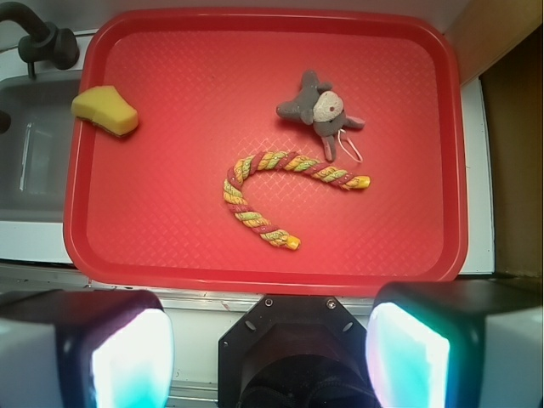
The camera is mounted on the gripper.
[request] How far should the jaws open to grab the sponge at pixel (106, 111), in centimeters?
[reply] 4.7
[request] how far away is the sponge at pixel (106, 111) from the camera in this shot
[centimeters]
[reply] 30.9
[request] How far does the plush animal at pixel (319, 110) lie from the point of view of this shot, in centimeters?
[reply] 30.5
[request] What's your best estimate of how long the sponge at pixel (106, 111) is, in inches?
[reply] 3.0
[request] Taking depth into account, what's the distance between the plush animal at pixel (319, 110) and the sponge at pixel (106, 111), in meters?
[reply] 0.239
